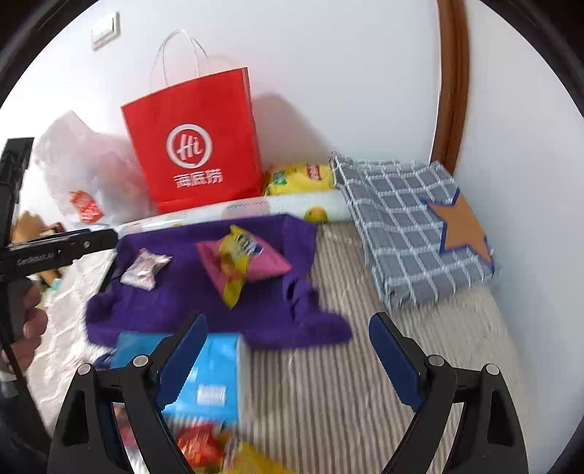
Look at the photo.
Measured in 3D, the distance from pixel (175, 191) to pixel (205, 375) is 14 inches.
The front-to-back separation from pixel (417, 323) back to pixel (181, 134) is 2 inches.
Pixel (274, 204) lies at roughly 15 inches from the camera.
In this image, the depth of pixel (205, 375) is roughly 7 inches.
Pixel (175, 191) lies at roughly 15 inches from the camera.
The distance from the camera to pixel (249, 286) is 12 inches.
Along the camera's viewing axis, pixel (157, 147) is 13 inches out.
